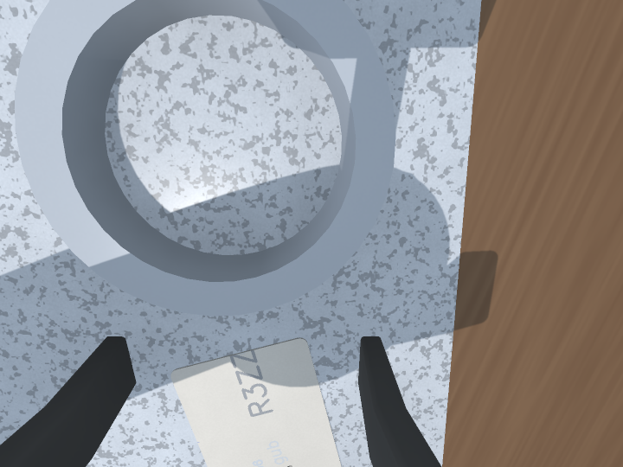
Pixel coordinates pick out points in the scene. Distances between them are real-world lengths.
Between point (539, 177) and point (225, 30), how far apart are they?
118 mm

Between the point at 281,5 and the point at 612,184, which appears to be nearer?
the point at 281,5

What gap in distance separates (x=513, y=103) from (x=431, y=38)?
0.04 meters

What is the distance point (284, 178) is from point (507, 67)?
82 millimetres

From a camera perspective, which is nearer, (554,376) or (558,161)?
(558,161)

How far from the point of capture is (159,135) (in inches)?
4.67

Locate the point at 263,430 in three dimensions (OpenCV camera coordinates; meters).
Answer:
(-0.020, 0.081, 0.152)

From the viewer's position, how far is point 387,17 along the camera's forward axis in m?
0.12

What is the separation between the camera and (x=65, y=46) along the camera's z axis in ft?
0.29

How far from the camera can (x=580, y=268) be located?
0.476 feet

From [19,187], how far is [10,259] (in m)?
0.03

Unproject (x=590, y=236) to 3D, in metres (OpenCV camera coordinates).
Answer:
(0.107, 0.001, 0.142)

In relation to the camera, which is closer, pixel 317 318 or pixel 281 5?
pixel 281 5

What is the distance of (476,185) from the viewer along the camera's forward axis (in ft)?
0.43

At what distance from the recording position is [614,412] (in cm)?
16.7

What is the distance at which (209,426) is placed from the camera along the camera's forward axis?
149 mm

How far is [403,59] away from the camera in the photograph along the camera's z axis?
0.388ft

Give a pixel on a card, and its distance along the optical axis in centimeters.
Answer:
(258, 408), 14.9 centimeters
